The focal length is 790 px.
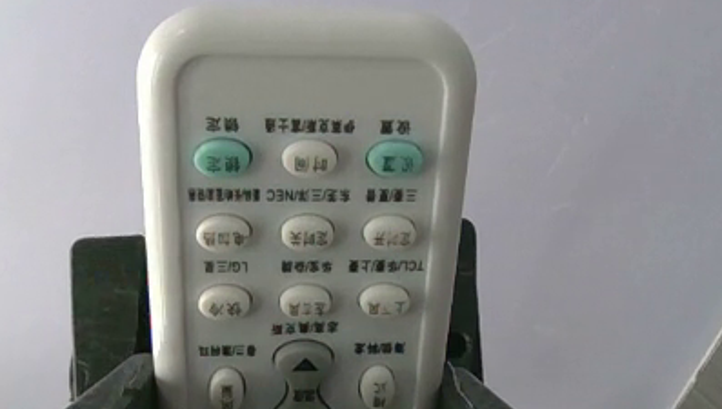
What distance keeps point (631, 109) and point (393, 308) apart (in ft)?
2.050

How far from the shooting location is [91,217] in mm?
709

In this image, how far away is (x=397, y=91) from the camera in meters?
0.116

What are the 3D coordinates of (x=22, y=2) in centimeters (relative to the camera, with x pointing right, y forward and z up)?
(-28.6, 66.7, 17.0)

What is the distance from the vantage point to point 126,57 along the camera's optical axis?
2.236 ft

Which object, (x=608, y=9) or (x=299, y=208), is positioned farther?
(x=608, y=9)

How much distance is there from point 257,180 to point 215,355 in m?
0.030

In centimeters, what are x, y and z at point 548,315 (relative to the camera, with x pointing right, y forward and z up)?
(17.5, 74.4, -10.5)

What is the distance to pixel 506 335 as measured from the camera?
2.455ft

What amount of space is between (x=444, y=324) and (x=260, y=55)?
53mm

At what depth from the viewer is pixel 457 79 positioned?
0.387 ft

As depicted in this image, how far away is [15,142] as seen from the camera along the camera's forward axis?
0.692 meters

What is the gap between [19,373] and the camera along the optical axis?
2.439 ft

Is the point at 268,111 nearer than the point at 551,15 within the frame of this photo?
Yes

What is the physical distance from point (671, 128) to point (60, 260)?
0.560 metres

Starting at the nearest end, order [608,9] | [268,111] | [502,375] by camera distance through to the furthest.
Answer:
[268,111] < [608,9] < [502,375]

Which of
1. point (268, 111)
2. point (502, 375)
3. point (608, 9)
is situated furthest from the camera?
point (502, 375)

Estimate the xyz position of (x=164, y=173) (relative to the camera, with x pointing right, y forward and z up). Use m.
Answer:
(-0.029, 0.114, 0.004)

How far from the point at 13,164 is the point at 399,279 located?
2.154 feet

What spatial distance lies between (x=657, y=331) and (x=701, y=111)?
204 millimetres

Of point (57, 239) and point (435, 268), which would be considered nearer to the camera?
point (435, 268)

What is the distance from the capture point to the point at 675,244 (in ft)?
2.388

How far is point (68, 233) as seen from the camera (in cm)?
71.1
